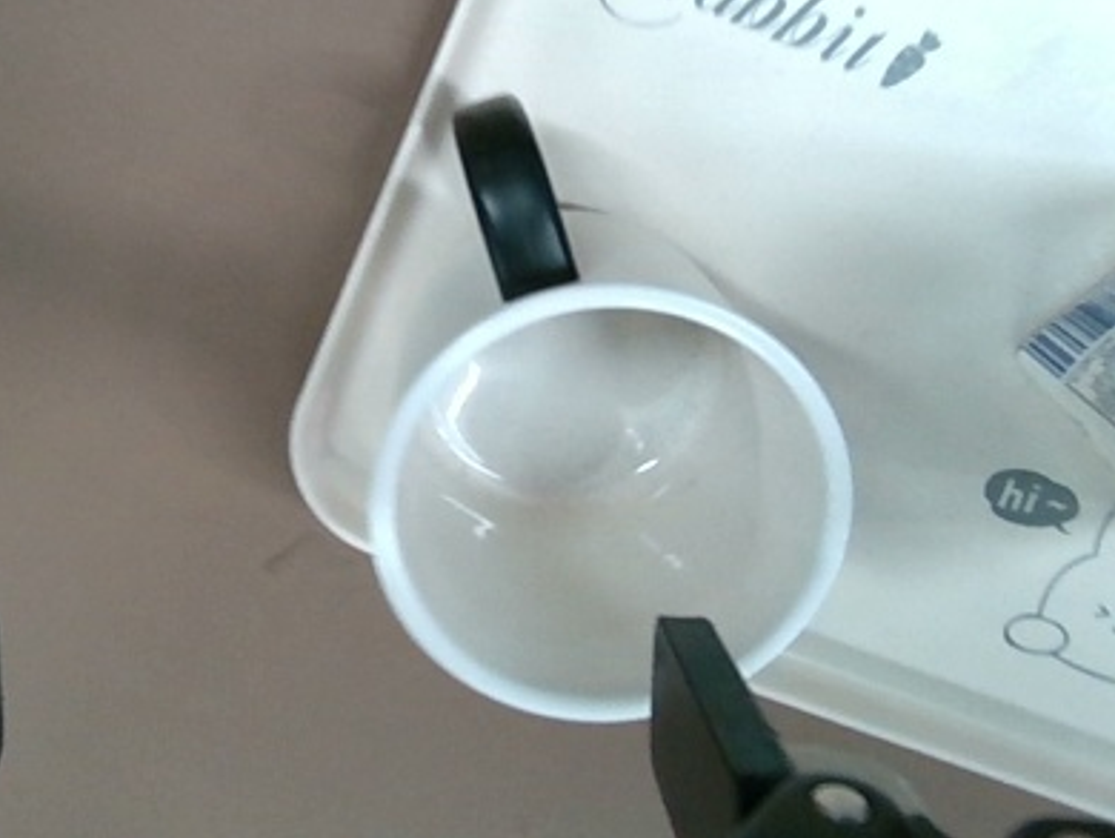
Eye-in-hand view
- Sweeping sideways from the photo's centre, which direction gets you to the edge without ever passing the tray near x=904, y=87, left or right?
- Left
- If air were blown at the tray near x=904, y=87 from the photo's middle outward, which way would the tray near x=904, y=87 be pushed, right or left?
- Right
